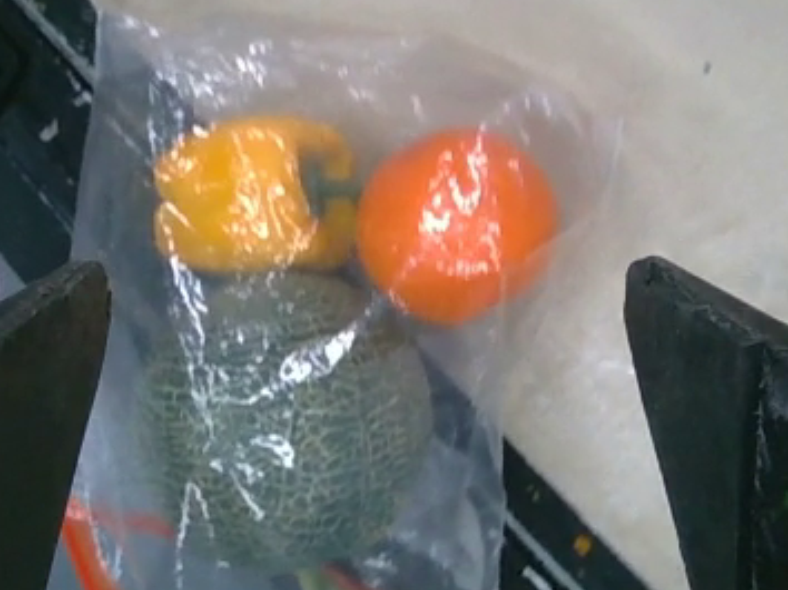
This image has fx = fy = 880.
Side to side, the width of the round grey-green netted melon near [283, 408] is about 11 cm.
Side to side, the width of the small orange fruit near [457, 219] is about 8 cm.
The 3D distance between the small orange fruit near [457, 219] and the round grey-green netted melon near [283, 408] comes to 9 cm.
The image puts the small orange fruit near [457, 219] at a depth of 31 cm.
